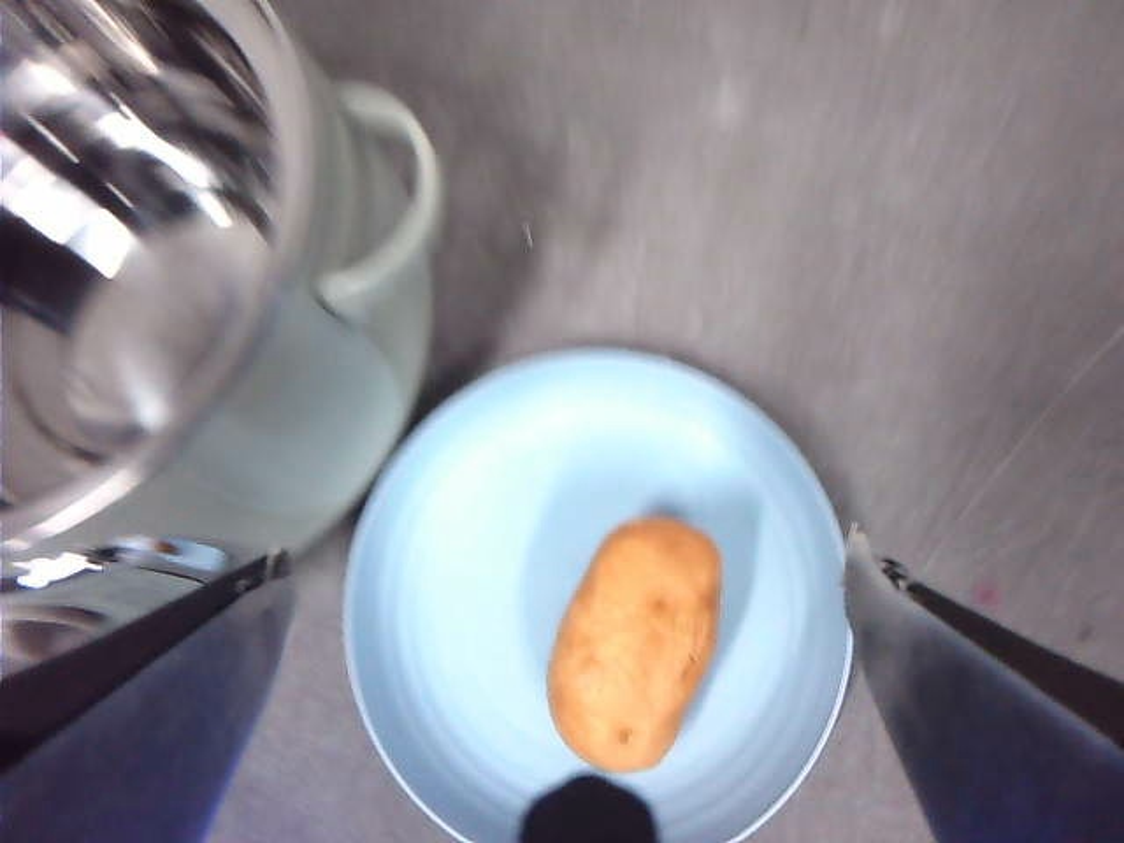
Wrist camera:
**Question:** Moving sideways, through which edge could the lid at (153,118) leave the frame only after the longer trip: right or left? Answer in JSON.
**Answer:** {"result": "right"}

**Question:** Reading the scene left to right like a line of text, which comes first, the potato or the lid? Answer in JSON.
**Answer:** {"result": "the lid"}

